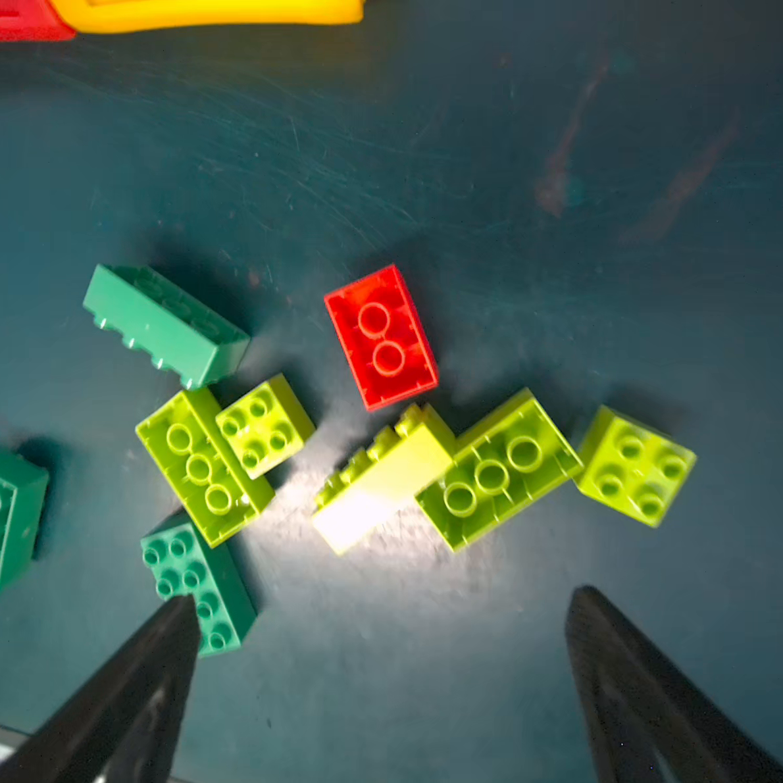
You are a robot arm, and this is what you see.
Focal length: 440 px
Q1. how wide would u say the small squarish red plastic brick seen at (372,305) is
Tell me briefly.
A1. About 32 millimetres, judging by the image.

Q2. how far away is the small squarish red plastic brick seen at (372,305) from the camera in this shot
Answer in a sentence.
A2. Its depth is about 177 millimetres.

